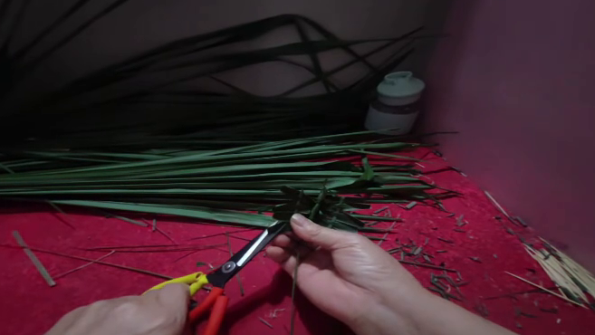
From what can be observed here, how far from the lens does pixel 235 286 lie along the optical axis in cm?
23.7

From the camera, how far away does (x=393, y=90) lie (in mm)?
462

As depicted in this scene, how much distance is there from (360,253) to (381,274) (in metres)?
0.022

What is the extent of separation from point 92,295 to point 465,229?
0.379 metres

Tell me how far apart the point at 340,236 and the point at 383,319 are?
0.073m

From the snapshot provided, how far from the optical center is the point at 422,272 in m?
0.256

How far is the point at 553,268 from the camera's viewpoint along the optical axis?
0.868ft

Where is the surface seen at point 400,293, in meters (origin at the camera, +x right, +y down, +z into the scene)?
(0.063, 0.101, 0.162)

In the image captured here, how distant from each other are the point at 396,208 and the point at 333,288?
0.191 metres

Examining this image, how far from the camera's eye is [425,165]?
1.409ft

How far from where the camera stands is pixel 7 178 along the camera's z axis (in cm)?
33.6

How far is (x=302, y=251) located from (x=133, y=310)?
0.440 ft

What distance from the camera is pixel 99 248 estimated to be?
276 millimetres

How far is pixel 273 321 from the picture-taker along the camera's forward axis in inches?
8.20

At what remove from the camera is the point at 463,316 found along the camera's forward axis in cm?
15.7

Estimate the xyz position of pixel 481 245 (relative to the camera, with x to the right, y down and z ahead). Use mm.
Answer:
(191, 107, 290)

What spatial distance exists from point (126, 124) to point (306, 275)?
0.415m

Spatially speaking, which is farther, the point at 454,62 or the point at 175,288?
the point at 454,62

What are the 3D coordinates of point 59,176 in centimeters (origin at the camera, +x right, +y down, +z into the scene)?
(-28.8, 1.5, 34.2)
